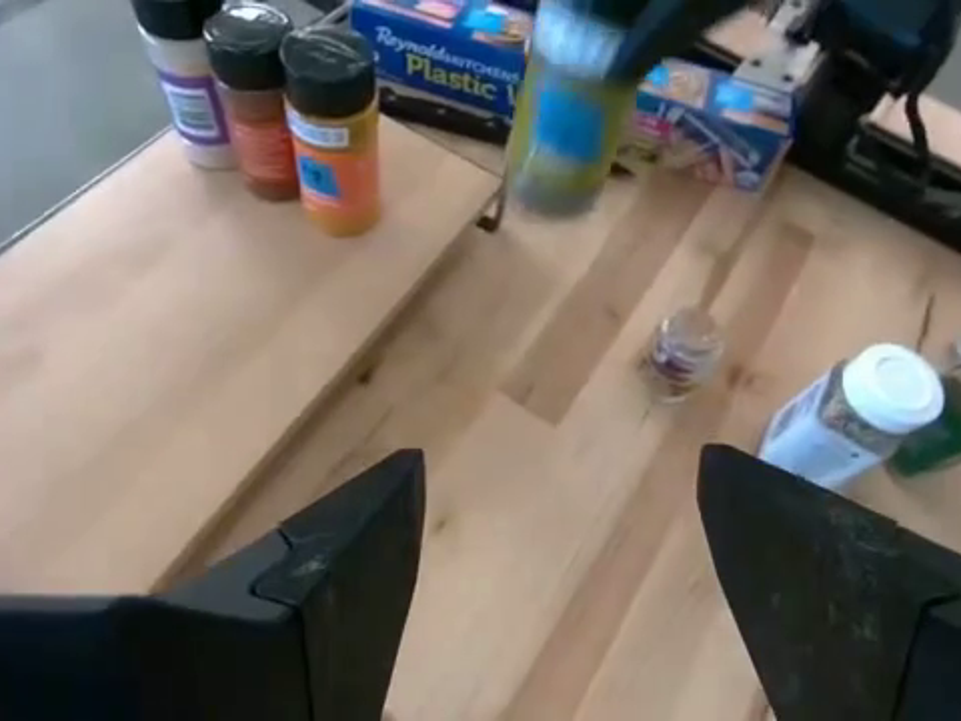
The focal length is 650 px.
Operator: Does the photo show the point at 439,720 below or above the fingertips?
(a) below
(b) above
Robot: (a) below
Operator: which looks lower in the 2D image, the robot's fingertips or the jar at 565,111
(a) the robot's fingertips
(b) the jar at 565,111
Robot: (a) the robot's fingertips
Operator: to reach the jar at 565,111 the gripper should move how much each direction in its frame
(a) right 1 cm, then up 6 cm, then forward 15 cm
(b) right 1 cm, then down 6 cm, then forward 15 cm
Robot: (a) right 1 cm, then up 6 cm, then forward 15 cm
